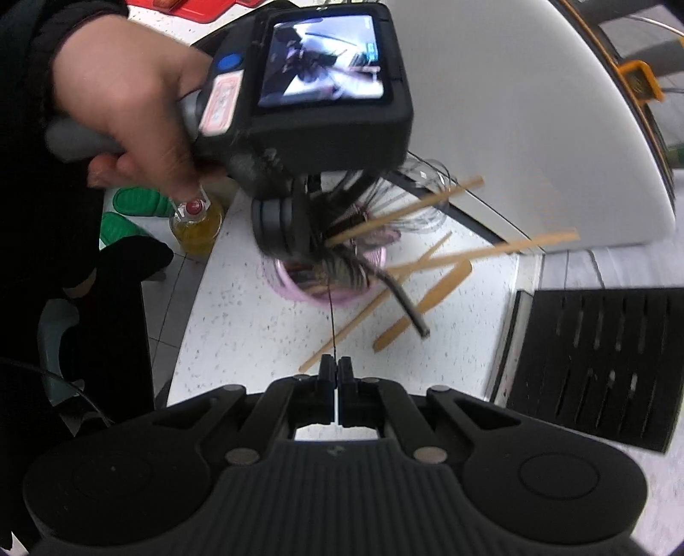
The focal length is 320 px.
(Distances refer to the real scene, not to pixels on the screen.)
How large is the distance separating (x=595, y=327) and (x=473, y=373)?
0.196 meters

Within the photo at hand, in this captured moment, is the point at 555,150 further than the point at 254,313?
No

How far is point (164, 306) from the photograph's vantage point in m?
0.925

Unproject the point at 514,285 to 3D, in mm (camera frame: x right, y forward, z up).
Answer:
(281, 460, 7)

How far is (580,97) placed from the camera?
15.0 centimetres

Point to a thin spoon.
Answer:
(331, 317)

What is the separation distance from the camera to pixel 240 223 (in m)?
0.316

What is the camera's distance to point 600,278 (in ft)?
1.060

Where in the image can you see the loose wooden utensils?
(423, 304)

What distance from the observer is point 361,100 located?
94mm

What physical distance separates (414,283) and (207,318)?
0.801 feet

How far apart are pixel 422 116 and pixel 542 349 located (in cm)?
30.2

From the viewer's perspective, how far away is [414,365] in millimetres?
390

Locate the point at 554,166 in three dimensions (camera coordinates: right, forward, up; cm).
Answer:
(20.6, 24.0, 11.9)

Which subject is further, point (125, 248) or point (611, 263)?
point (125, 248)

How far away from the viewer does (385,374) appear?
1.228 ft

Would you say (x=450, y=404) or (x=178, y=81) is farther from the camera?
(x=178, y=81)

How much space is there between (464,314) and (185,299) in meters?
0.855

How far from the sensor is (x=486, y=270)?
438 millimetres
